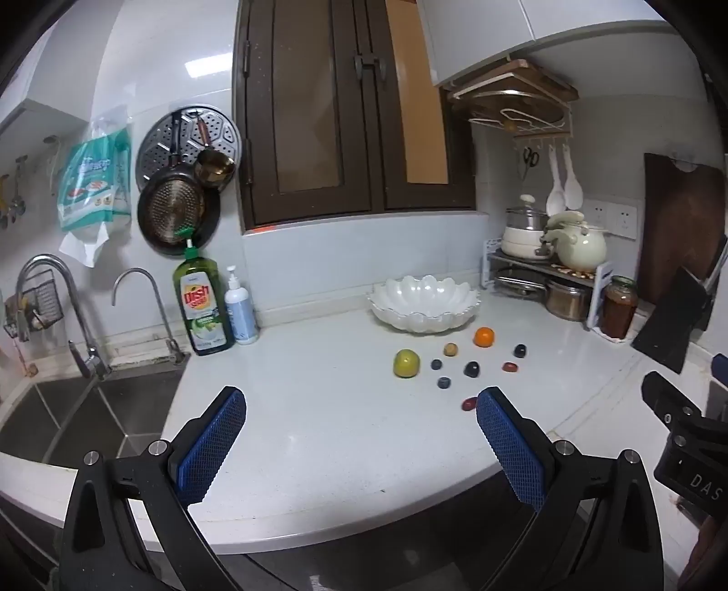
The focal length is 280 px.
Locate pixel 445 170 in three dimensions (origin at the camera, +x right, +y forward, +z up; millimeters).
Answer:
(287, 835, 467)

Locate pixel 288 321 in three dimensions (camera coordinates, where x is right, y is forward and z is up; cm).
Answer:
(-19.6, 73.7, -3.5)

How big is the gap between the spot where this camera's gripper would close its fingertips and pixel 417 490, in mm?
231

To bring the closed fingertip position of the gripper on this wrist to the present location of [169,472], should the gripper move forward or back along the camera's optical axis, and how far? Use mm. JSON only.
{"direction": "back", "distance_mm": 73}

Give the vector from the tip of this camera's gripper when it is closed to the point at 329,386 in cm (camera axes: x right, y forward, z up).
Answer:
(-5.5, 34.2, -10.1)

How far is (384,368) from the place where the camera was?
513mm

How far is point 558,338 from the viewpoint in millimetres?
539

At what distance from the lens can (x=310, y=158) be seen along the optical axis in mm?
695

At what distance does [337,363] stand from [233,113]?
67.1cm

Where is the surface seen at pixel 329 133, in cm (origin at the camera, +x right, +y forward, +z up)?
(-8.9, 68.3, 49.9)

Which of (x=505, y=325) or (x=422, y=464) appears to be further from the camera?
(x=505, y=325)

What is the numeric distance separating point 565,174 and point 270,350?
3.001 feet

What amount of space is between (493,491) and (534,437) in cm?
34.2

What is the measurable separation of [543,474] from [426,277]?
771mm

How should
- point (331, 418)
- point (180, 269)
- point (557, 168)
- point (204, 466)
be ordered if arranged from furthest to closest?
point (557, 168)
point (180, 269)
point (331, 418)
point (204, 466)

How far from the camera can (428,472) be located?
291 mm

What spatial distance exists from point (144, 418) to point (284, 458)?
35.2 cm

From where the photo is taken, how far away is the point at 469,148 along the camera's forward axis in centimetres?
81.5

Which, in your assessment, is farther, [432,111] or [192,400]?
[432,111]

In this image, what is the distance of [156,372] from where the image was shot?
1.809 feet

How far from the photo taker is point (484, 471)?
281mm

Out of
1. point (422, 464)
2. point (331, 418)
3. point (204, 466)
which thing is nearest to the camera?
point (204, 466)

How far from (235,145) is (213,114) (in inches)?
4.34

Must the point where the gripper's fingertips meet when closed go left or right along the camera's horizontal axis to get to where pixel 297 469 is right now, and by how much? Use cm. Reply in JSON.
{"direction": "left", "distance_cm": 8.1}

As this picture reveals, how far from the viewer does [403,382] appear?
467 mm

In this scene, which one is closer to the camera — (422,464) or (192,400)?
(422,464)

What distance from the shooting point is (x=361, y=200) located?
0.77 metres
